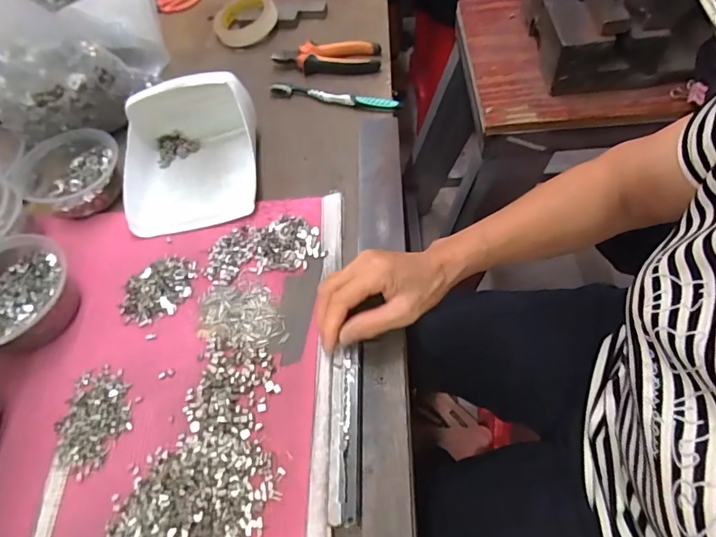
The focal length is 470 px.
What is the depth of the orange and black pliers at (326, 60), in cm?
66.7
